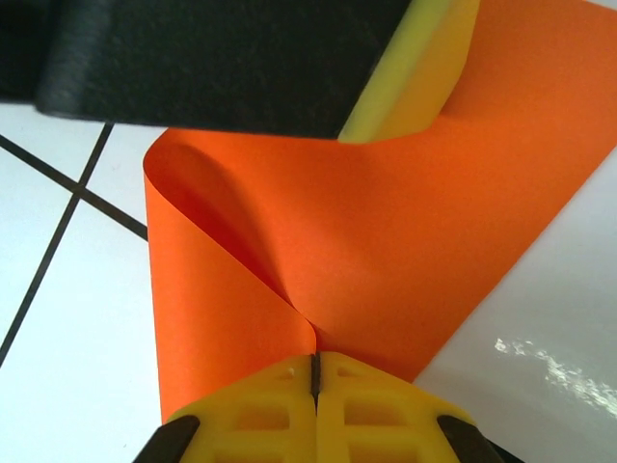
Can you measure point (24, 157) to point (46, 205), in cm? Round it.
2 centimeters
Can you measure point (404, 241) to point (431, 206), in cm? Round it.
1 centimeter
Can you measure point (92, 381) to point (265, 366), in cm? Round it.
6 centimeters
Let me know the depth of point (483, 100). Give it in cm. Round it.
9 centimeters
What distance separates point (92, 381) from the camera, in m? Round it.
0.12 meters
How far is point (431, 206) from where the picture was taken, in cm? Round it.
9 centimeters
